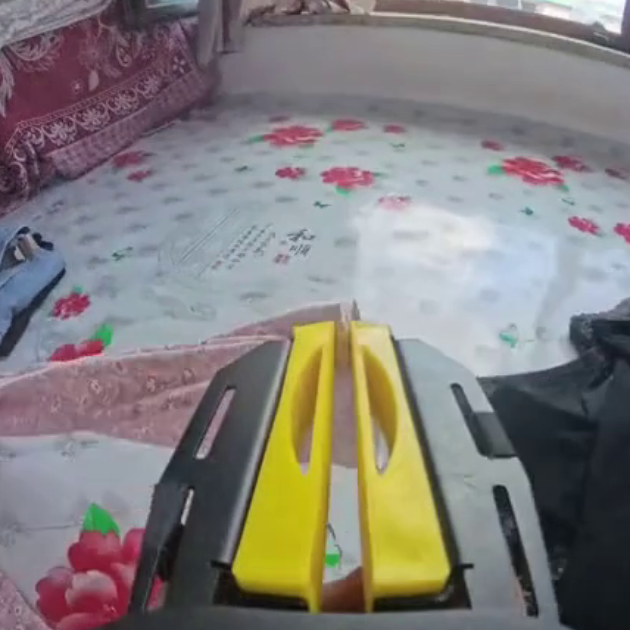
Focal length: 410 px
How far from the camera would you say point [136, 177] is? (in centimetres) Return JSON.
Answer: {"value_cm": 112.5}
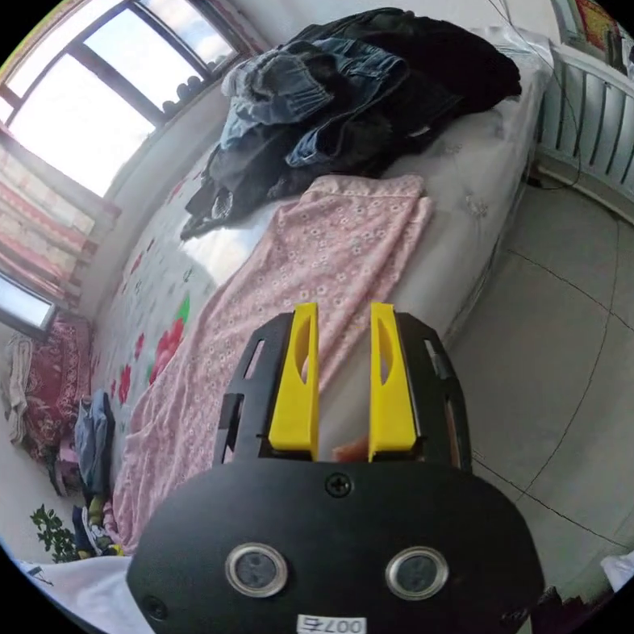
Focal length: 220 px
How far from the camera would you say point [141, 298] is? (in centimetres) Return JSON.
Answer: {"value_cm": 72.3}
